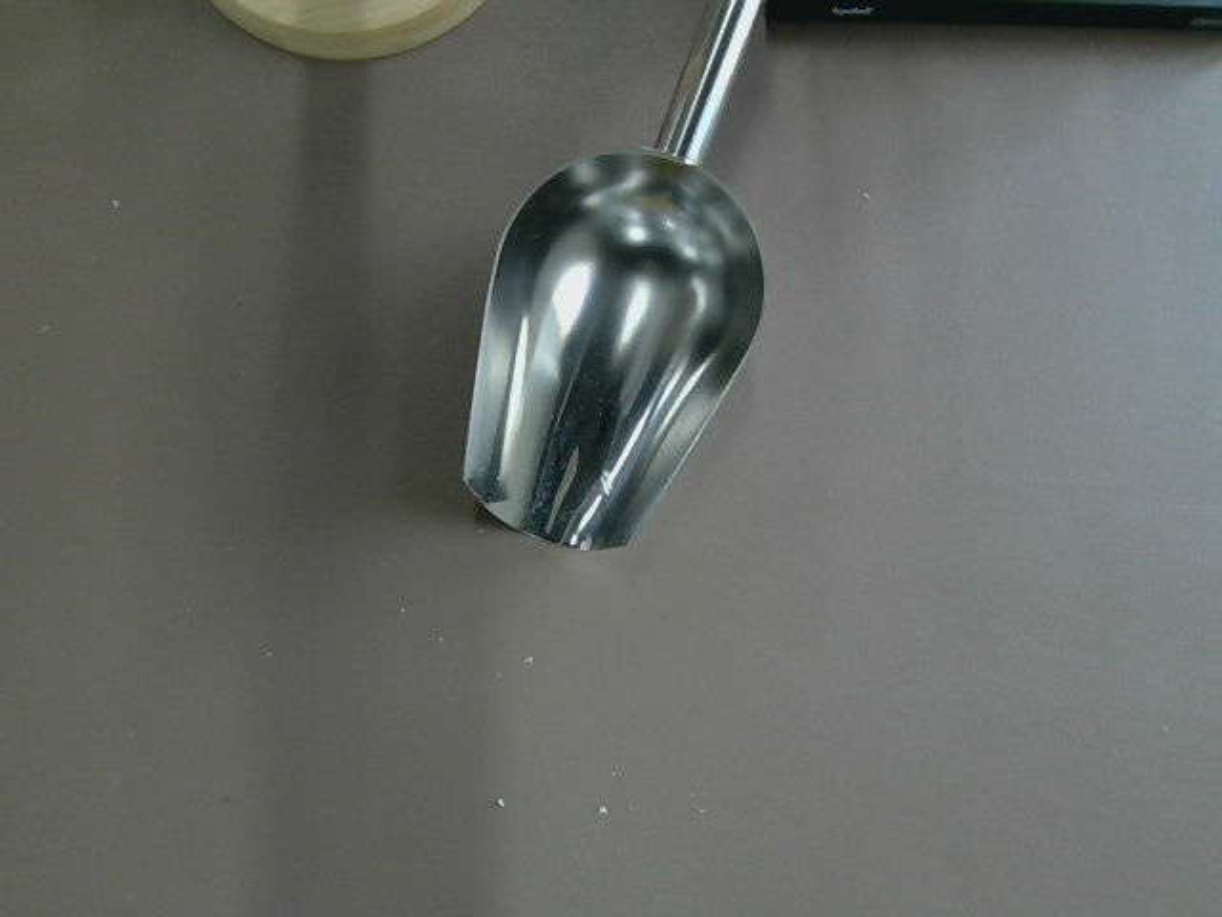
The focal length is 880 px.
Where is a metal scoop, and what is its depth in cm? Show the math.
Pixel: (611, 384)
Edges: (501, 241), (762, 293)
Span in pixels = sqrt((762 - 501)**2 + (293 - 241)**2) = 266 px
Physical span ~ 9.3 cm
Distance = focal length * physical span / span in pixels = 880 * 9.3 / 266 = 30.8 cm
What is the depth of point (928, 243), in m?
0.353
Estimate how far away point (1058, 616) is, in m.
0.346
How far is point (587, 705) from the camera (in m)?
0.344
